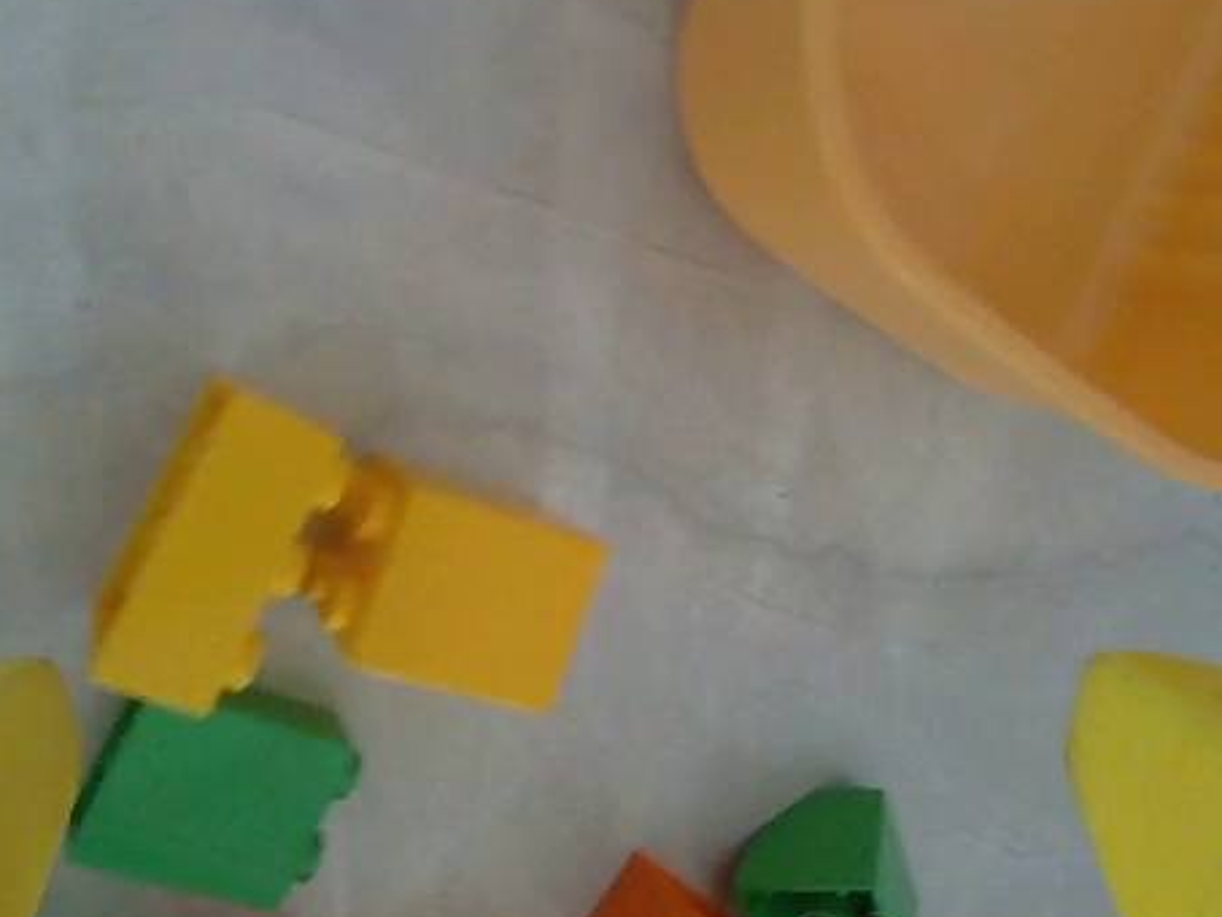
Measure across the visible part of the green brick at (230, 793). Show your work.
Real size ~ 4.0 cm
Edges: (98, 757), (322, 818)
Size in the image = sqrt((322 - 98)**2 + (818 - 757)**2) = 232 px
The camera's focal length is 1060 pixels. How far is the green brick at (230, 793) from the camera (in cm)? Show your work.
Distance from the camera = focal length * real size / size in the image = 1060 * 4.0 / 232 = 18.3 cm
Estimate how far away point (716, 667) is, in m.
0.24
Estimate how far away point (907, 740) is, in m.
0.26
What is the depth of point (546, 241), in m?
0.21
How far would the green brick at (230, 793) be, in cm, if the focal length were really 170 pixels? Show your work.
Distance from the camera = focal length * real size / size in the image = 170 * 4.0 / 232 = 2.9 cm
